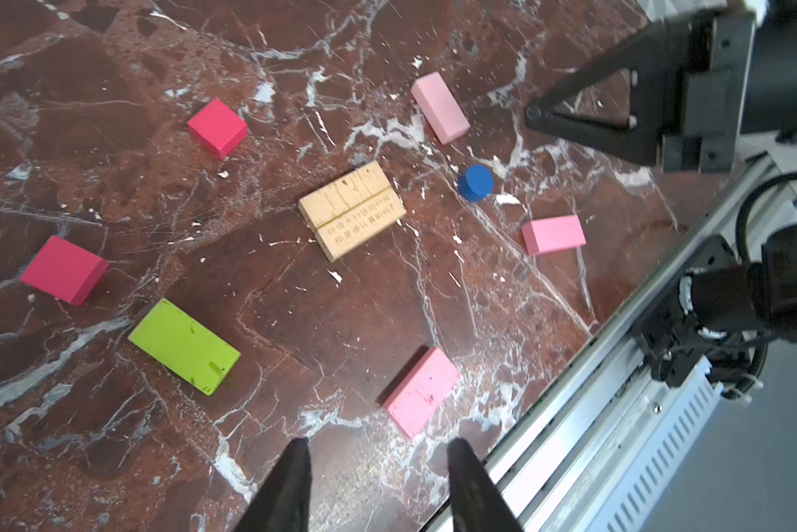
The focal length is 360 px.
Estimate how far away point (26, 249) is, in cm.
22.9
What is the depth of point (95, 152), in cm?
25.5
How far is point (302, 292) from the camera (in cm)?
27.7
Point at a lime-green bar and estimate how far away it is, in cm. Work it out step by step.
Position in the image: (184, 346)
Endpoints: (144, 317), (226, 376)
Size in pixels = √((226 − 144)² + (376 − 317)²) = 101 px
Actual size ≈ 6.2 cm
Distance = focal length × actual size / size in pixels = 360 × 6.2 / 101 = 22.1 cm
